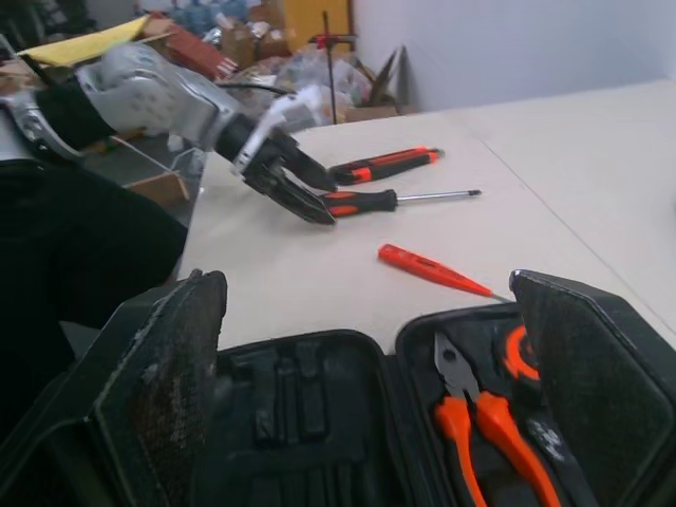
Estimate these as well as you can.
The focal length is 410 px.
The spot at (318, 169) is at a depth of 44.9 centimeters.
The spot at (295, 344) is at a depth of 30.3 centimeters.
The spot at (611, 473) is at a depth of 6.5 centimeters.
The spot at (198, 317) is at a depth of 8.0 centimeters.
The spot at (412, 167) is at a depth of 53.2 centimeters.
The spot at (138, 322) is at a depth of 6.5 centimeters.
